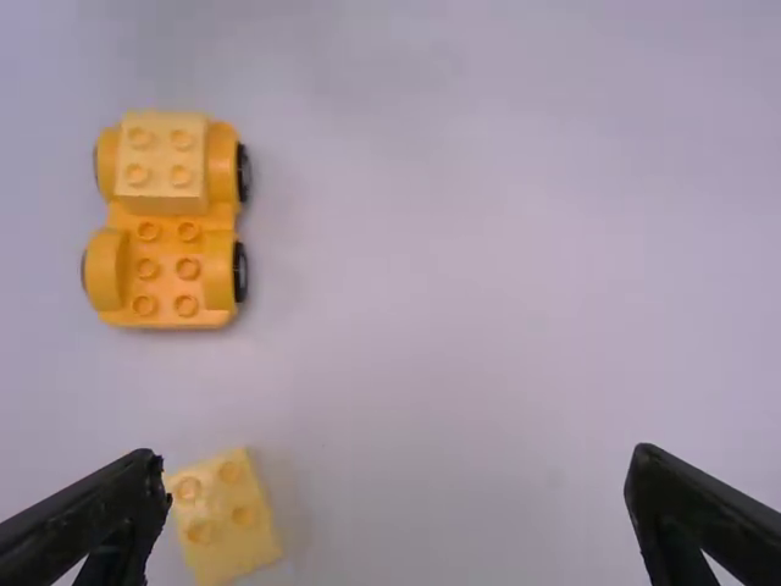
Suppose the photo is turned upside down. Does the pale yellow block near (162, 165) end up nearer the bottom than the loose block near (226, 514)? Yes
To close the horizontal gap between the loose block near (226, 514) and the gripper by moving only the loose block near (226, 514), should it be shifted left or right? Right
